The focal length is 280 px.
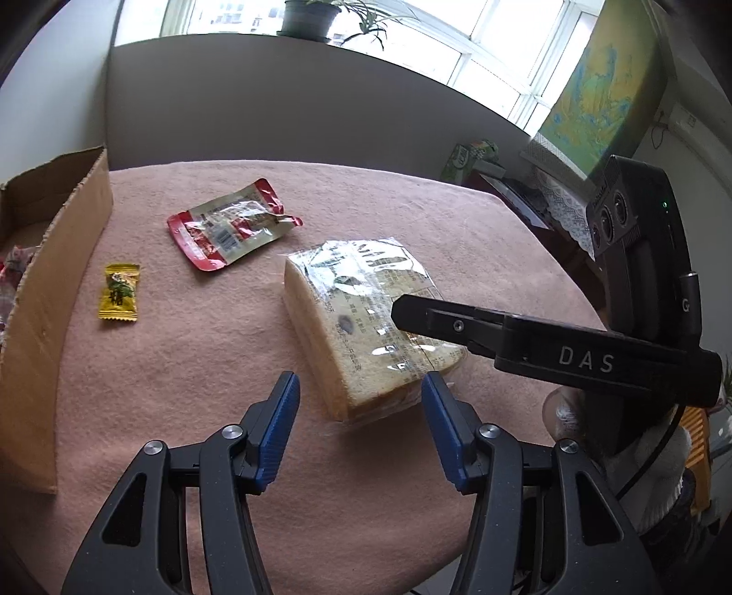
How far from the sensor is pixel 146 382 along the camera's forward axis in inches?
4.42

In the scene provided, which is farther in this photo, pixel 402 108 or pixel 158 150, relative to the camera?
pixel 402 108

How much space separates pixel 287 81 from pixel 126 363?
716 mm

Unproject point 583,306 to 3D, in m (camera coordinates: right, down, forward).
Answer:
(0.346, 0.004, 0.337)

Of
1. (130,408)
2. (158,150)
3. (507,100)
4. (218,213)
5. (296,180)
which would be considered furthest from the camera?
(507,100)

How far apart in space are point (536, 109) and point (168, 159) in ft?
7.76

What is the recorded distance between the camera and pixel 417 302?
12.9 centimetres

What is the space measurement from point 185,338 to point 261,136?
2.260 ft

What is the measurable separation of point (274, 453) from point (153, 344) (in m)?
0.11

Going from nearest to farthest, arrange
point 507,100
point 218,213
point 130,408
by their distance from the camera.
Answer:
point 130,408, point 218,213, point 507,100

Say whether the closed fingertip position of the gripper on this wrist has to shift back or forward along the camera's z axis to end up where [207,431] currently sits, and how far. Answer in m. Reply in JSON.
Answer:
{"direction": "back", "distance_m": 0.019}

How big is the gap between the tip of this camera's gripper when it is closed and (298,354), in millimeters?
45

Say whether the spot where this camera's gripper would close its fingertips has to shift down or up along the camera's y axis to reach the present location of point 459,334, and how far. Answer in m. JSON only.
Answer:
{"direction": "up", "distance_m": 0.023}

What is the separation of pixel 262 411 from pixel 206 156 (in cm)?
76.2

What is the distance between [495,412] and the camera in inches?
6.76

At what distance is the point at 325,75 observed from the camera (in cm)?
54.3

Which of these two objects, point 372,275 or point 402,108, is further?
point 402,108

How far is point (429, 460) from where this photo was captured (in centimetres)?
13.7

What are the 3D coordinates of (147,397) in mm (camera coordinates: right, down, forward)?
(-110, 48, 108)

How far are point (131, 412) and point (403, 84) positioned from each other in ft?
2.95

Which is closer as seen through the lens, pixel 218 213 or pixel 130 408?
pixel 130 408

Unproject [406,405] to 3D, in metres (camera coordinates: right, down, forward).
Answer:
(0.025, 0.056, 0.147)

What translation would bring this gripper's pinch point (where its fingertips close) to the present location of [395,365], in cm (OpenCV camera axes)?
(1.6, -0.6, 0.1)

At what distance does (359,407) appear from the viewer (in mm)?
117

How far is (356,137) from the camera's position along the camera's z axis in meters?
0.73

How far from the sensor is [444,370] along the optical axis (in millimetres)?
137

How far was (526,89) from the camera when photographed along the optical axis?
136.3 centimetres
